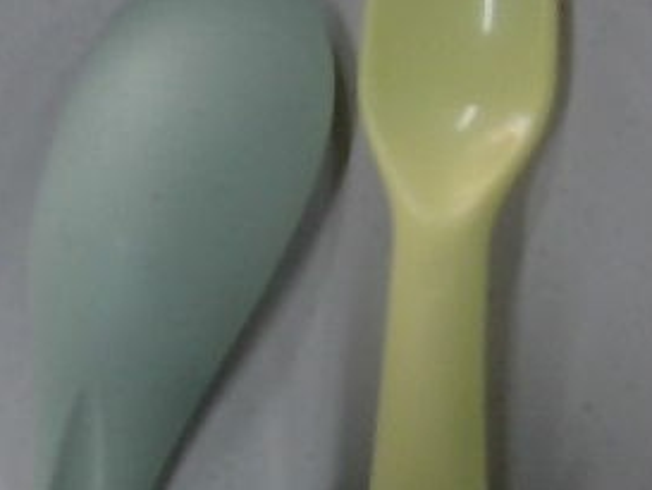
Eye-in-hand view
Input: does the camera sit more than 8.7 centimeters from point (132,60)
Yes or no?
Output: Yes
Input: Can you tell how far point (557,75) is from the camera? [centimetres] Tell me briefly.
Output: About 14.2 centimeters from the camera.
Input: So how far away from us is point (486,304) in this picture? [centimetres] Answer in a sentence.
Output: It's 14.7 centimeters away.
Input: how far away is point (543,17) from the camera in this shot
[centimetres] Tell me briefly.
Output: Depth: 13.8 centimeters.
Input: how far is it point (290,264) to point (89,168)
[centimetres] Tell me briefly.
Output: Straight line: 2.9 centimeters.
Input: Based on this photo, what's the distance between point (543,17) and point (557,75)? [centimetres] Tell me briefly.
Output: 0.8 centimeters
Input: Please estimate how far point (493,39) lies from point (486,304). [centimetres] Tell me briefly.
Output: Close to 3.5 centimeters.
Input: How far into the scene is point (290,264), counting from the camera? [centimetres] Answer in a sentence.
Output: It's roughly 15.0 centimeters from the lens.
